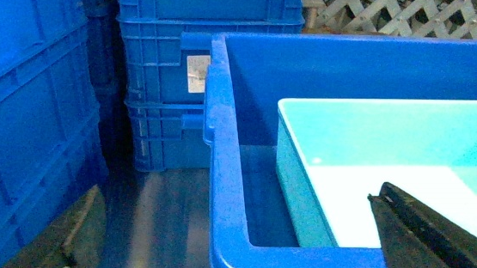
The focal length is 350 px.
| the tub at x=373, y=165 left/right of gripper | right |
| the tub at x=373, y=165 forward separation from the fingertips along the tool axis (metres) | 0.309 |
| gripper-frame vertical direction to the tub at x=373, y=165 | down |
